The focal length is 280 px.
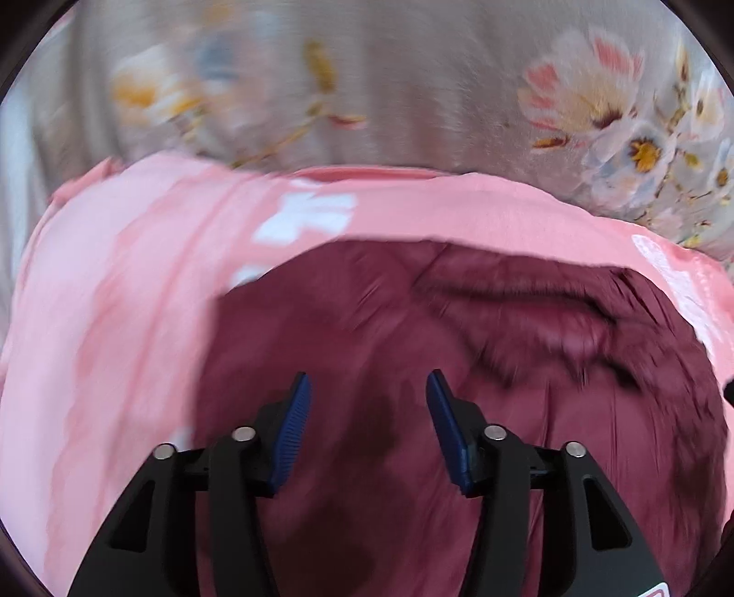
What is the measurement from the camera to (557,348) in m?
0.185

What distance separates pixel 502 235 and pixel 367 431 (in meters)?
0.236

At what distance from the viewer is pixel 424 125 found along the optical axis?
0.280m

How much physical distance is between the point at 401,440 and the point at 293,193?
29.6 cm

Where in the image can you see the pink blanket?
(115, 299)

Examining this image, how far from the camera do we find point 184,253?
220mm

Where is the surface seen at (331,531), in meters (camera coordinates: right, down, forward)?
(-0.018, 0.109, 0.106)

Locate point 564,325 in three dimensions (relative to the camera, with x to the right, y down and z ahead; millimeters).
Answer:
(171, 15, 203)

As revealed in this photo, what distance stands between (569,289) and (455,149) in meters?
0.219

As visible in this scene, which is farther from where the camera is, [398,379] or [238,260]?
[238,260]

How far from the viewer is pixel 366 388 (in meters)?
0.158

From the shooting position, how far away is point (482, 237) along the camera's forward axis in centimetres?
26.7

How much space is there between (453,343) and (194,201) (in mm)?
296

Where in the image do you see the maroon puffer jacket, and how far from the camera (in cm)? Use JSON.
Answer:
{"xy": [459, 368], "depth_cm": 17.0}

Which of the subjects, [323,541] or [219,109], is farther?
[219,109]

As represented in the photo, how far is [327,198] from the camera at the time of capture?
0.308 meters

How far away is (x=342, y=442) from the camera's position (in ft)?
0.451

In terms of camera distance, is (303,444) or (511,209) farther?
(511,209)

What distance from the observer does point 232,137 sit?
12.16 inches
